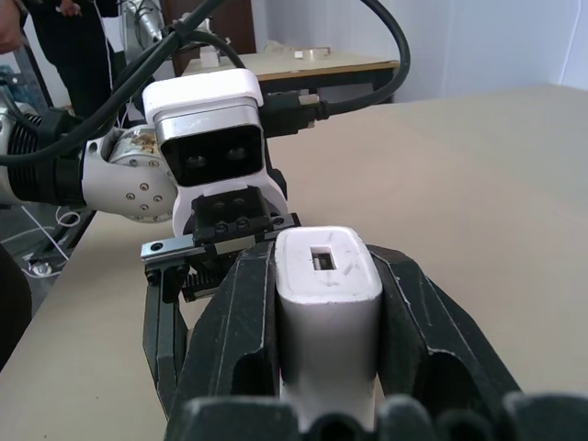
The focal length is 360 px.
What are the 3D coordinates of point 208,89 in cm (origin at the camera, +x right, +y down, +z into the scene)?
(-3.2, -5.1, 14.1)

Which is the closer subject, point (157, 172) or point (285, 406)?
point (285, 406)

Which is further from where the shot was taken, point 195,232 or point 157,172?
point 157,172

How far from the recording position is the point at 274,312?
0.223 feet

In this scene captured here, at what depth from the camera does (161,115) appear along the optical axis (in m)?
0.140

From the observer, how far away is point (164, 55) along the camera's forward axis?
162mm

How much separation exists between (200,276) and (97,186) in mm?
116

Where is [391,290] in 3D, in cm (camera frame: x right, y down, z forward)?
(2.0, 1.4, 7.0)

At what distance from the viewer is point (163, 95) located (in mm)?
140

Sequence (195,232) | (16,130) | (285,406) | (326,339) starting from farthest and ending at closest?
(16,130), (195,232), (326,339), (285,406)

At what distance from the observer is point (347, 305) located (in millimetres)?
70

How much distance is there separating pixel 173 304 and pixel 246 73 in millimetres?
101

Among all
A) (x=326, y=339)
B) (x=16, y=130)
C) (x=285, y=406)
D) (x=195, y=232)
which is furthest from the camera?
(x=16, y=130)

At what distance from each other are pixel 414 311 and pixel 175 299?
12.0cm

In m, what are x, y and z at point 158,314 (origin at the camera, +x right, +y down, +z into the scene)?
(-0.053, 0.038, 0.147)

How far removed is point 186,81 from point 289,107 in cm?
4.6

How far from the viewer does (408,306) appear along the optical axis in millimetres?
65

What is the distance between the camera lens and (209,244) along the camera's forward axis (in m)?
0.166

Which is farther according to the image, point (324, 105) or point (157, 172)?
point (157, 172)

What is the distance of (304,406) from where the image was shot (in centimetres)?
8.2

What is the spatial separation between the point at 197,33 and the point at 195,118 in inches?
2.29

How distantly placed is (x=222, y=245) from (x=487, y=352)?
12.6cm

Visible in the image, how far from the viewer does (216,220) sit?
0.566ft
